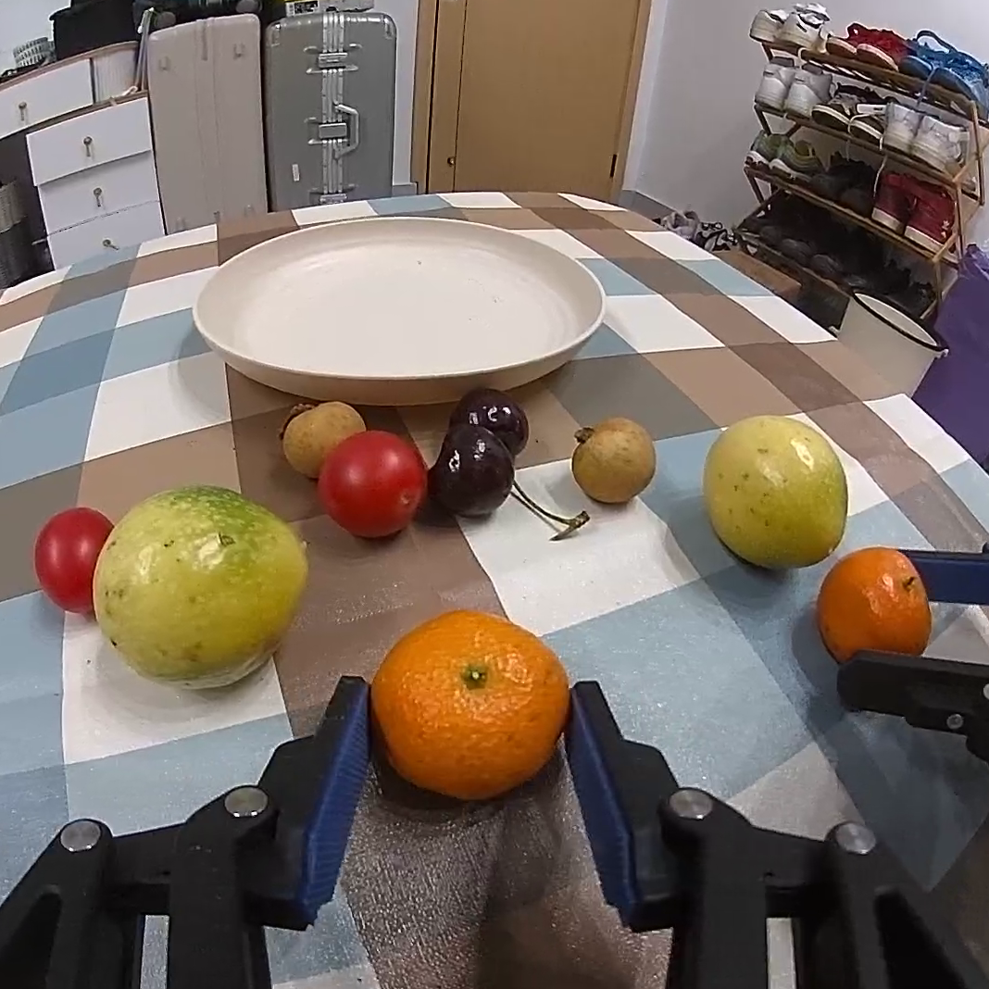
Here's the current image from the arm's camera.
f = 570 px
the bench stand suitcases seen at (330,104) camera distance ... 110.3cm
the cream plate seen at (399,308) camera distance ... 27.1cm
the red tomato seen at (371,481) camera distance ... 15.5cm
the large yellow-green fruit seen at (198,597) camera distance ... 10.7cm
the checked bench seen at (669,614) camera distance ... 16.2cm
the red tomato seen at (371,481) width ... 3.0cm
